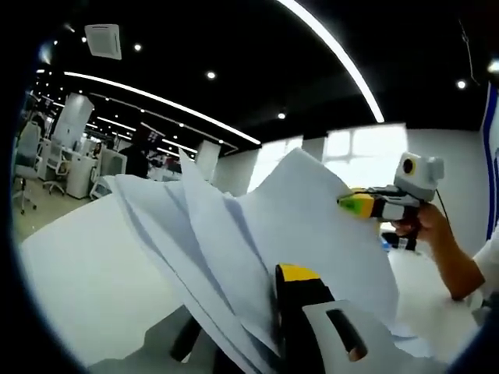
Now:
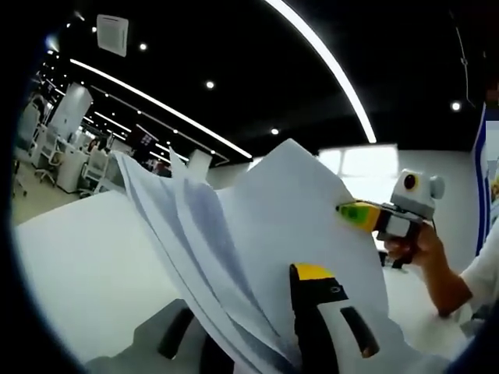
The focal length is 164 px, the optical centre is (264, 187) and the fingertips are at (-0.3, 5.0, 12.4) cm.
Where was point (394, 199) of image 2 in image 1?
[396, 181]
